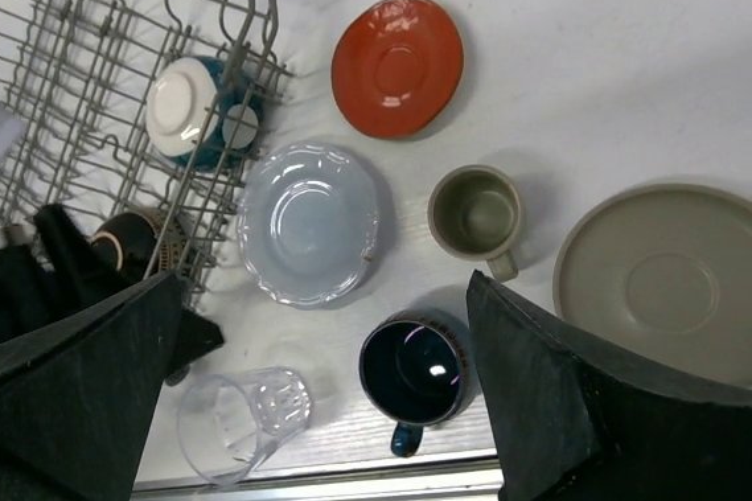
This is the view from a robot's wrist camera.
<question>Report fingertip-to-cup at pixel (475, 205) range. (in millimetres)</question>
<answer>Approx. 280 mm.</answer>
